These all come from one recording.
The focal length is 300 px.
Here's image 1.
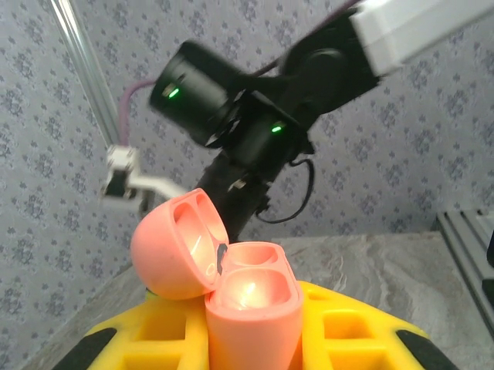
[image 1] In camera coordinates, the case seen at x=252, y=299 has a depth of 6.6 cm.
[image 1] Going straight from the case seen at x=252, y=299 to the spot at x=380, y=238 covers 60.5 cm.
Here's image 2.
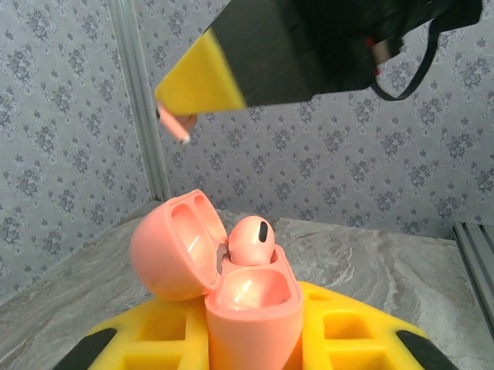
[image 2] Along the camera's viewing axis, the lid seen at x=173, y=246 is 5.9 cm out.
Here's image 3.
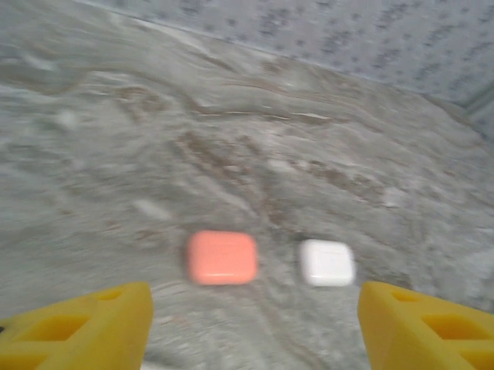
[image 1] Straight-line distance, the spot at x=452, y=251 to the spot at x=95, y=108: 82.7 cm.
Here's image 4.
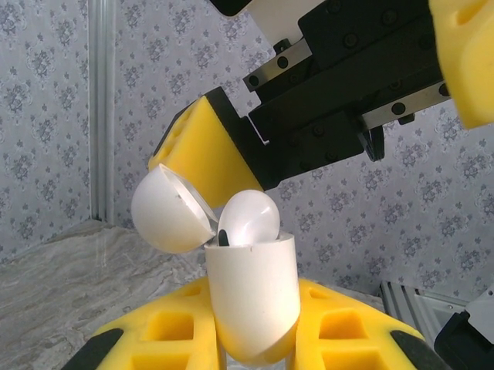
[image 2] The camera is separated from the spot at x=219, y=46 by 11.3 cm.
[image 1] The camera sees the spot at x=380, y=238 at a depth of 60.1 cm.
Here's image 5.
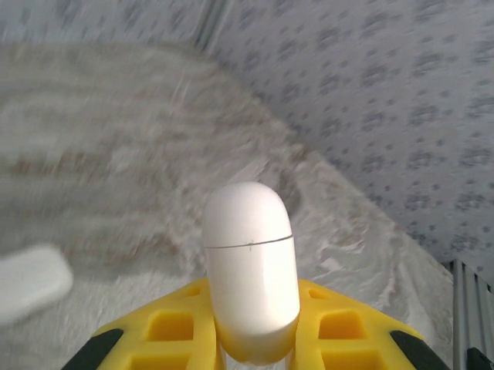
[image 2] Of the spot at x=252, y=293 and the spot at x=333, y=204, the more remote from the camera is the spot at x=333, y=204.
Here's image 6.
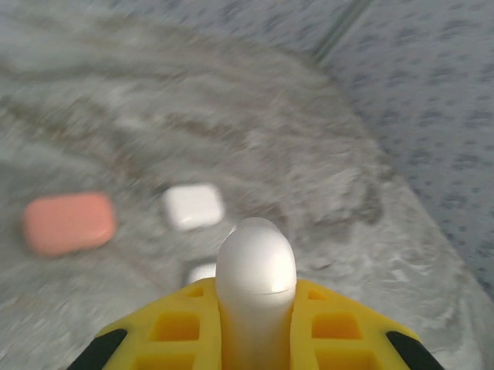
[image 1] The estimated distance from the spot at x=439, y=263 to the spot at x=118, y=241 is 71.3 cm.
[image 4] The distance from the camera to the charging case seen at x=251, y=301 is 5.9 cm.
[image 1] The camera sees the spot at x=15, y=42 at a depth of 58.8 cm.
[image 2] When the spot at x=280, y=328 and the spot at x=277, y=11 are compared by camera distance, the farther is the spot at x=277, y=11.
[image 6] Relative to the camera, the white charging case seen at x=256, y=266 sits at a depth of 6.7 cm.
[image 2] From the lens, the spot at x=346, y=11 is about 11.0 cm away.
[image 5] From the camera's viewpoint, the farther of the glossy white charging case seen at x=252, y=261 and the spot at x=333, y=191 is the spot at x=333, y=191.
